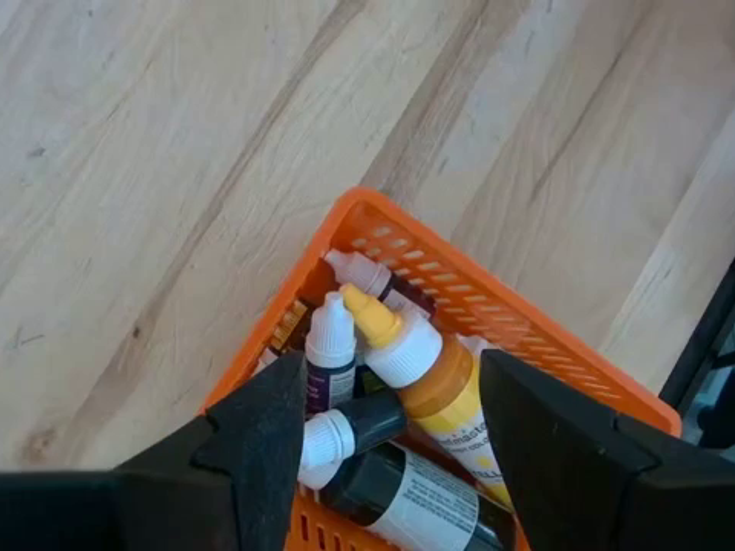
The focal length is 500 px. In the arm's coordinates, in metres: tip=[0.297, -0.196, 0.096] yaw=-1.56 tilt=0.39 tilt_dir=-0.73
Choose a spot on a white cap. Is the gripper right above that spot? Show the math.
White cap: at (331, 339)
Where the gripper would land: (326, 325)
Gap right in the picture ≈ 0.001 m
Gap up in the picture ≈ -0.005 m
Picture right, in the arm's axes = (cos(yaw), sin(yaw)) = (cos(-1.56), sin(-1.56)) = (0.011, -1.000)
Picture up, in the arm's axes = (-sin(yaw), cos(yaw)) = (1.000, 0.011)
Move = gap right × picture right + gap up × picture up = 0.001 × (0.011, -1.000) + (-0.005) × (1.000, 0.011) = (-0.005, -0.001) m
Goal = tip + move = (0.297, -0.196) + (-0.005, -0.001) = (0.292, -0.197) m
Distance to move = √((-0.005)² + (-0.001)²) = 0.005 m
Lined up (within 0.02 m)? 0.005 < 0.02, so yes
